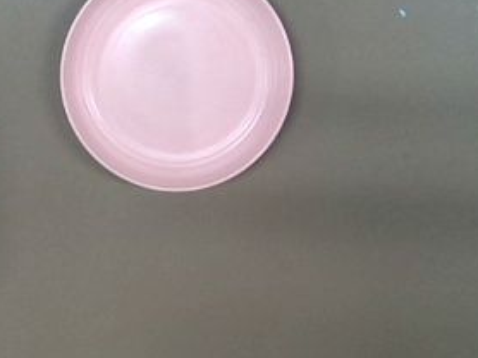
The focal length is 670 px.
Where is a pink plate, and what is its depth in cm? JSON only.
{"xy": [177, 74], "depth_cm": 58.7}
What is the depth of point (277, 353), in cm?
64.0
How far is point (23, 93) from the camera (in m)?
0.598
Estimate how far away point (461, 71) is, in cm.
57.5
